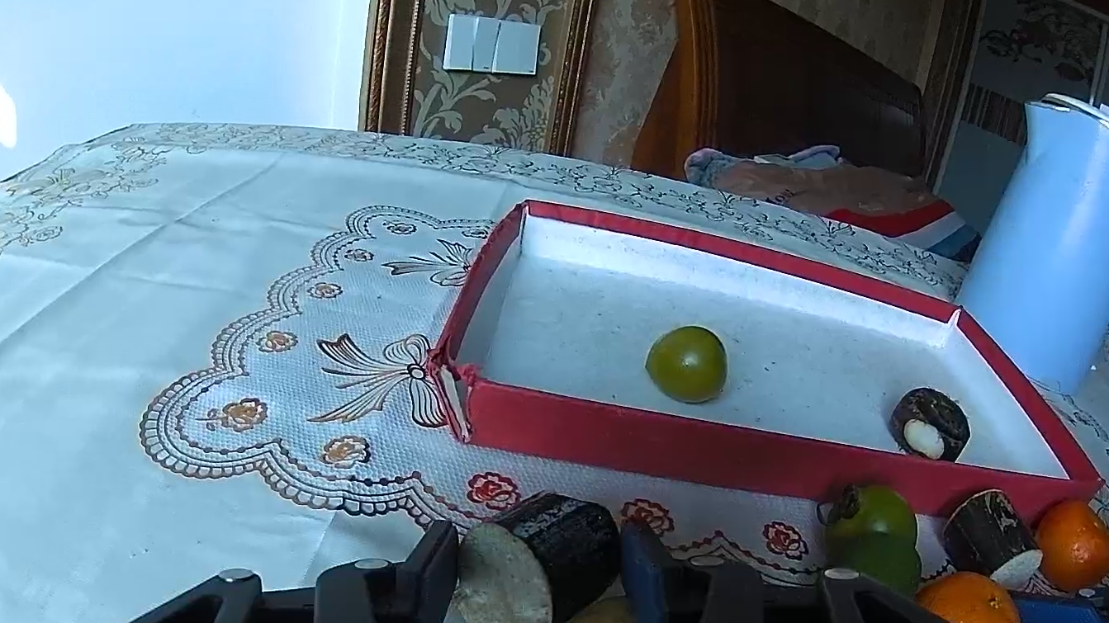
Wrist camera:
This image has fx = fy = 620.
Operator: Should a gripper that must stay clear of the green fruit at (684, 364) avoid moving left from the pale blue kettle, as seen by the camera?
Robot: Yes.
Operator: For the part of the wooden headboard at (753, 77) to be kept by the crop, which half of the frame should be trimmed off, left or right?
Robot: Left.
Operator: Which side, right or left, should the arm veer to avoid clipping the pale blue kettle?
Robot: Left.
